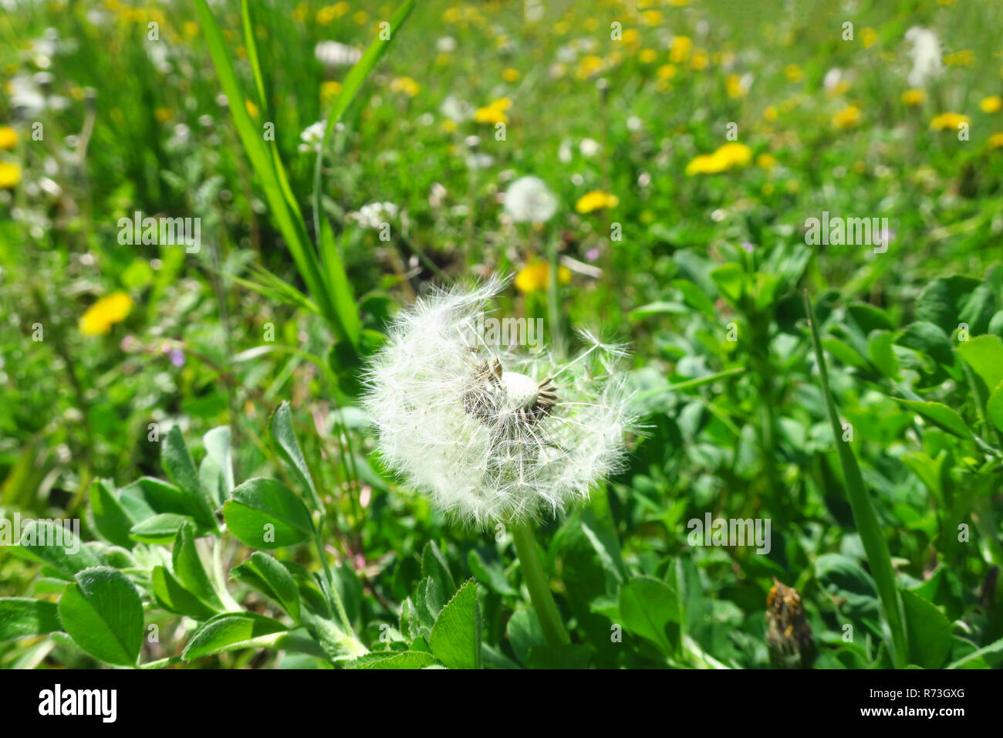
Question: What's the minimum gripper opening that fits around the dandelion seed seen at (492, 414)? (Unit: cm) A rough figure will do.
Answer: 4 centimetres or so.

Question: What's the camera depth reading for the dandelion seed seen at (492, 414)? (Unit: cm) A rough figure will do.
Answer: I'd estimate 18 centimetres.

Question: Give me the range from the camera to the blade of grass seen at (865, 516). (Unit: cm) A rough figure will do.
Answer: Depth: 17 centimetres.

